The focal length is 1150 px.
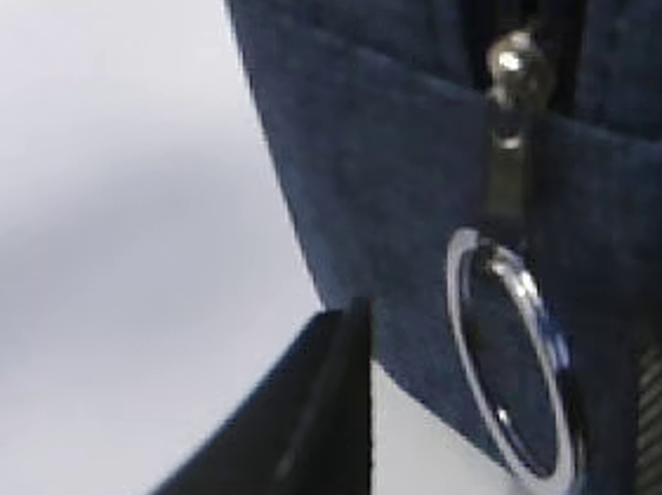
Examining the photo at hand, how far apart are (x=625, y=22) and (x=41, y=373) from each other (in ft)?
0.48

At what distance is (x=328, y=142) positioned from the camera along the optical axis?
13.6 cm

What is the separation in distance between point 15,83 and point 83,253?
0.208 feet

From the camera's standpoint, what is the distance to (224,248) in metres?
0.23

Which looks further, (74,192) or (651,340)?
(74,192)

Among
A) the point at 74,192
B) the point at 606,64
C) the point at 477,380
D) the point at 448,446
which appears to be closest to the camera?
the point at 606,64

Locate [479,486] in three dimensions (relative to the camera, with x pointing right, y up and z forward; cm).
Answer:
(2.3, -3.6, 17.8)

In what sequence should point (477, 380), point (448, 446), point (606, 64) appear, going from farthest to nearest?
point (448, 446) → point (477, 380) → point (606, 64)

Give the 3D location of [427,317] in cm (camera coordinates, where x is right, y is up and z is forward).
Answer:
(1.2, -0.9, 15.0)

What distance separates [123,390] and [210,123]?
6.8 cm

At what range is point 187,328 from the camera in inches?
8.41

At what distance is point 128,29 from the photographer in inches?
11.16

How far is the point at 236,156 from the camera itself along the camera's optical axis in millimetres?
243

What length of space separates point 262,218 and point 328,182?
0.09 metres

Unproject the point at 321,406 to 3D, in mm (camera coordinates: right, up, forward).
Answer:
(-1, -13, 98)

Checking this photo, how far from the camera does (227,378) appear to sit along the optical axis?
203 mm

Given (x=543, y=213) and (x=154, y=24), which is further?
(x=154, y=24)

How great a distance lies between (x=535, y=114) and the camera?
0.353 ft

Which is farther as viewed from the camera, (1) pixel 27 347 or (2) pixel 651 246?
(1) pixel 27 347

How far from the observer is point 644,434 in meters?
0.11

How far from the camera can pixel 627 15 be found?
0.09 m
